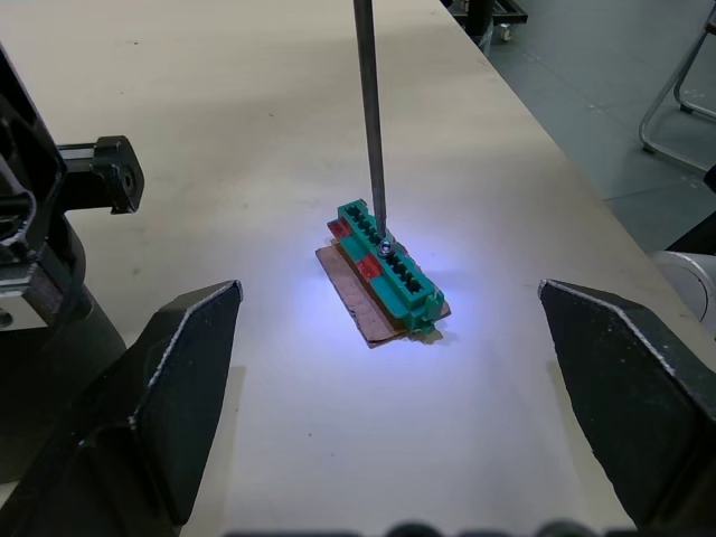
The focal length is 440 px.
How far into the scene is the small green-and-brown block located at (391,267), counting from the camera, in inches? 5.0
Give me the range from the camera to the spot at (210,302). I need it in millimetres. 83
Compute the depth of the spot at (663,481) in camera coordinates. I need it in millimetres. 63
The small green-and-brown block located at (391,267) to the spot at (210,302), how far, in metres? 0.058
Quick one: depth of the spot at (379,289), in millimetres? 128
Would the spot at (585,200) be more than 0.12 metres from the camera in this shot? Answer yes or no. Yes.
